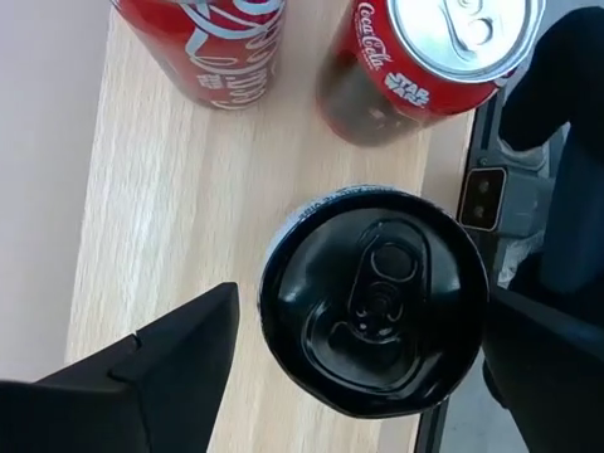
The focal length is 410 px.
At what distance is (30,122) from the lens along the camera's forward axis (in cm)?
27.7

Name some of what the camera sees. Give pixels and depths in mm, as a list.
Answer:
- black-topped can (373, 300): 93 mm
- shelf (152, 200): 243 mm

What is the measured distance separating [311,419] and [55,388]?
24.8 centimetres

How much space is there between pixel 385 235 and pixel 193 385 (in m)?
0.051

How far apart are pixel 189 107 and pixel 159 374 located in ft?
0.669

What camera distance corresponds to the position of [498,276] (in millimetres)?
280

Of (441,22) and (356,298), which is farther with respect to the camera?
(441,22)

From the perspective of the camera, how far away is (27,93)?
0.276 meters

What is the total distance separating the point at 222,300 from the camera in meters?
0.093

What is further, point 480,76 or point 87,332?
point 87,332

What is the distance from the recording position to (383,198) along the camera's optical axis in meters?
0.091

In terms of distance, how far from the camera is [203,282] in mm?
250

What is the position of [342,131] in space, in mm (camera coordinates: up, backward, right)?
(54, -230, 23)

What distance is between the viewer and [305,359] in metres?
0.094

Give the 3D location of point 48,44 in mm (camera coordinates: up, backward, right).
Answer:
(120, -276, -168)

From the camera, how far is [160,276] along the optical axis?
0.808 ft

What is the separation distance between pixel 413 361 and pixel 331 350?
0.77 inches

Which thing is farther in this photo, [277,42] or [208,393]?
[277,42]
